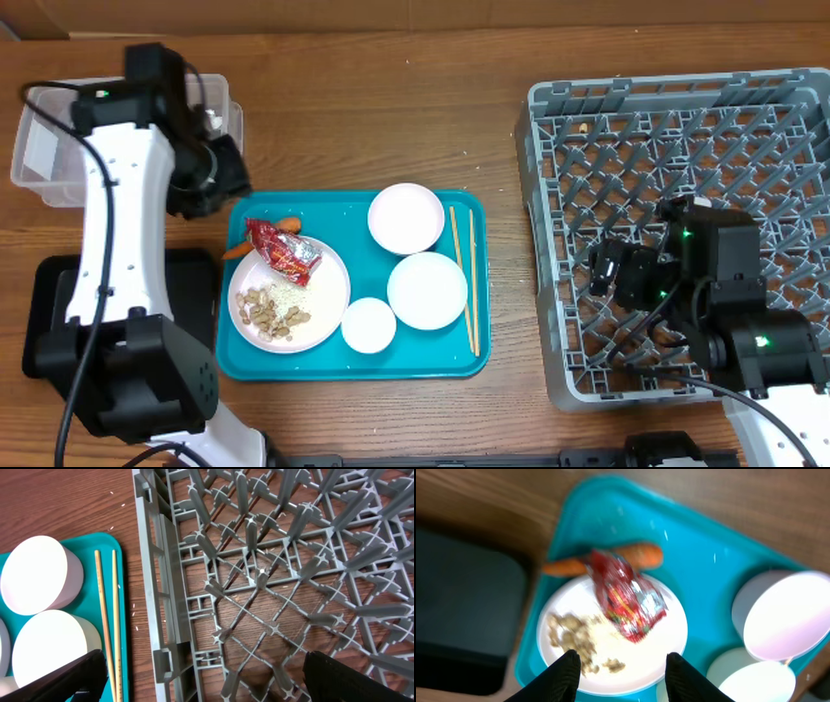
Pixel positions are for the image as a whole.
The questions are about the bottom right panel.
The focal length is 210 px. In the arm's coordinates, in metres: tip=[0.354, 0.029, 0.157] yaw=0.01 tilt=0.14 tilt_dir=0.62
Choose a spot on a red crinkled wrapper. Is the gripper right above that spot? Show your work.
Red crinkled wrapper: at (626, 595)
Where the gripper would land: (610, 582)
Offset right in the image ≈ 0.015 m
Offset up in the image ≈ -0.012 m
Image right, in the arm's axes = (cos(yaw), sin(yaw)) = (cos(0.01), sin(0.01)) = (1.000, 0.010)
Image up, in the arm's axes = (-sin(yaw), cos(yaw)) = (-0.010, 1.000)
Move = offset right * image right + offset up * image up = 0.015 * (1.000, 0.010) + (-0.012) * (-0.010, 1.000) = (0.015, -0.012) m
Goal = tip + move = (0.354, 0.029) + (0.015, -0.012) = (0.369, 0.017) m
Length of the move = sqrt(0.015^2 + (-0.012)^2) = 0.019 m
Lined up (within 0.02 m)? 0.019 < 0.02, so yes
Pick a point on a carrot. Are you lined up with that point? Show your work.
Carrot: at (642, 552)
Where the gripper would land: (610, 582)
Offset right in the image ≈ 0.035 m
Offset up in the image ≈ 0.019 m
Image right, in the arm's axes = (cos(yaw), sin(yaw)) = (cos(0.01), sin(0.01)) = (1.000, 0.010)
Image up, in the arm's axes = (-sin(yaw), cos(yaw)) = (-0.010, 1.000)
Move = offset right * image right + offset up * image up = 0.035 * (1.000, 0.010) + 0.019 * (-0.010, 1.000) = (0.035, 0.019) m
Goal = tip + move = (0.354, 0.029) + (0.035, 0.019) = (0.389, 0.048) m
Length of the move = sqrt(0.035^2 + 0.019^2) = 0.040 m
Lined up (within 0.02 m)? 0.040 >= 0.02, so no
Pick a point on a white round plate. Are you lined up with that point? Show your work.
White round plate: at (673, 634)
Where the gripper would land: (610, 582)
Offset right in the image ≈ 0.086 m
Offset up in the image ≈ -0.095 m
Image right, in the arm's axes = (cos(yaw), sin(yaw)) = (cos(0.01), sin(0.01)) = (1.000, 0.010)
Image up, in the arm's axes = (-sin(yaw), cos(yaw)) = (-0.010, 1.000)
Move = offset right * image right + offset up * image up = 0.086 * (1.000, 0.010) + (-0.095) * (-0.010, 1.000) = (0.087, -0.094) m
Goal = tip + move = (0.354, 0.029) + (0.087, -0.094) = (0.441, -0.065) m
Length of the move = sqrt(0.087^2 + (-0.094)^2) = 0.128 m
Lined up (within 0.02 m)? 0.128 >= 0.02, so no
